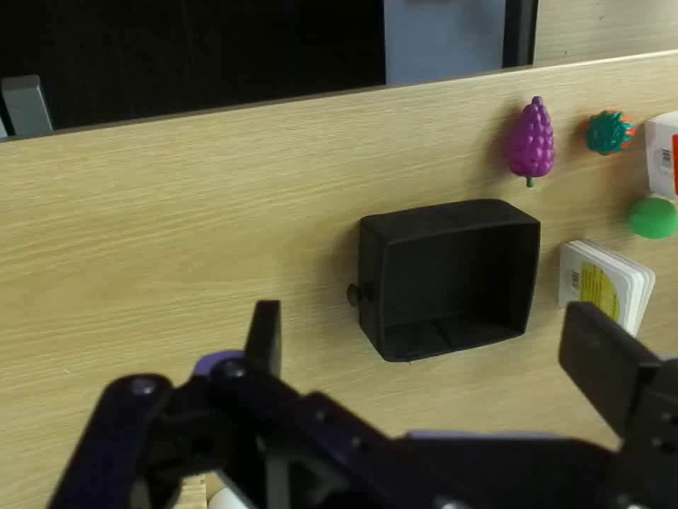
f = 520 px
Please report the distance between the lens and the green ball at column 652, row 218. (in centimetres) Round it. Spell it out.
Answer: Sixty centimetres
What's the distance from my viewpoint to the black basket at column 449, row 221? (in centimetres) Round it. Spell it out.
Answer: Fifty-one centimetres
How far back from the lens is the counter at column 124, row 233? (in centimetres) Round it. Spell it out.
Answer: Forty-seven centimetres
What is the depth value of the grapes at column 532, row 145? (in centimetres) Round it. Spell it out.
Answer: Fifty-one centimetres
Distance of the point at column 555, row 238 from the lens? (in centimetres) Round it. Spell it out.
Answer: Sixty-one centimetres
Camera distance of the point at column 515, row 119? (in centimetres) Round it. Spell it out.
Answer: Fifty-three centimetres
